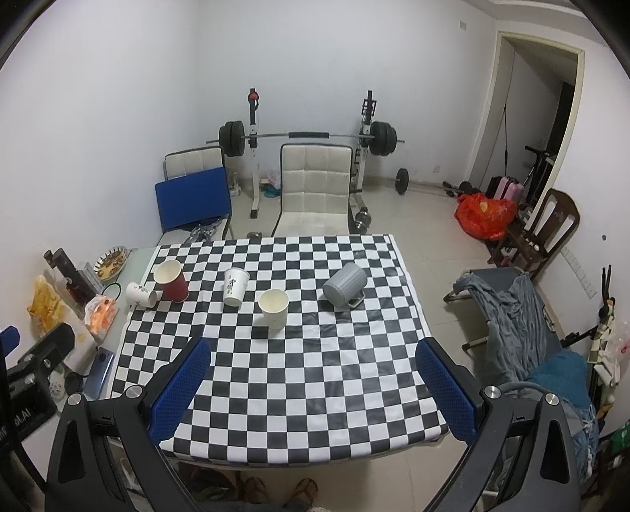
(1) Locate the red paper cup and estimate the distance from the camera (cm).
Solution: (172, 279), 58 cm
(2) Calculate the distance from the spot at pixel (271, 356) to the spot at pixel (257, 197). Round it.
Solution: 198 cm
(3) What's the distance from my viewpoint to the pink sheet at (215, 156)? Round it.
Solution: no pink sheet in this image
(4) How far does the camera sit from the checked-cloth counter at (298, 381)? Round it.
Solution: 51 cm
